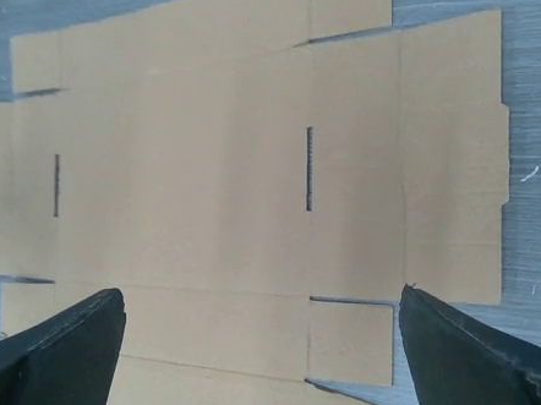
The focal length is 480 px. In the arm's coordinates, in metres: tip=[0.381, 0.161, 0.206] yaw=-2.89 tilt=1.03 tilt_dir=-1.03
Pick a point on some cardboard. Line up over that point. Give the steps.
Cardboard: at (228, 165)
Going straight down, the gripper lands at: (383, 288)
Error right in the image ≈ -0.116 m
Error up in the image ≈ 0.095 m
Image right, in the arm's axes = (cos(yaw), sin(yaw)) = (cos(-2.89), sin(-2.89)) = (-0.969, -0.249)
Image up, in the arm's axes = (-sin(yaw), cos(yaw)) = (0.249, -0.969)
Move = error right × image right + error up × image up = -0.116 × (-0.969, -0.249) + 0.095 × (0.249, -0.969) = (0.136, -0.063) m
Goal = tip + move = (0.381, 0.161) + (0.136, -0.063) = (0.517, 0.098) m
Length of the move = √(0.136² + (-0.063)²) = 0.150 m
Lined up before the move (within 0.02 m)? 0.150 ≥ 0.02, so no
